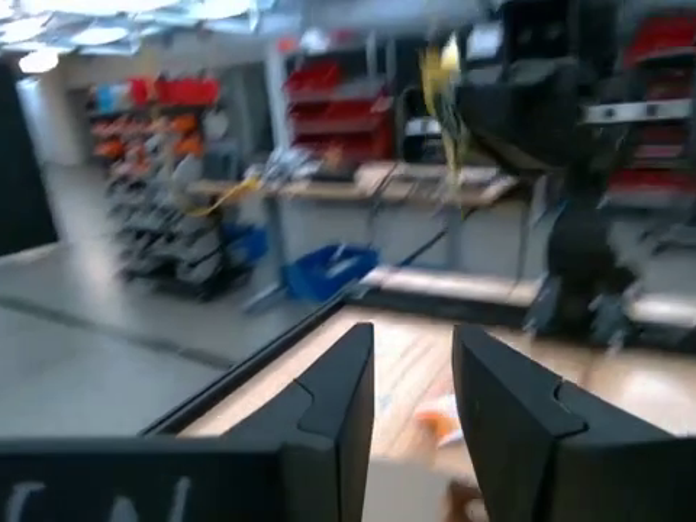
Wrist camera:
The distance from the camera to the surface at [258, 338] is 2.6 metres.
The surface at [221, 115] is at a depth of 3.0 metres.
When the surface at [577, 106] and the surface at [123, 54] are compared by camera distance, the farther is the surface at [123, 54].
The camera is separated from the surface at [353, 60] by 4.8 metres.
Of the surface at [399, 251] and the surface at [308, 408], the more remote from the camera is the surface at [399, 251].
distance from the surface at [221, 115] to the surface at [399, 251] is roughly 1.6 metres
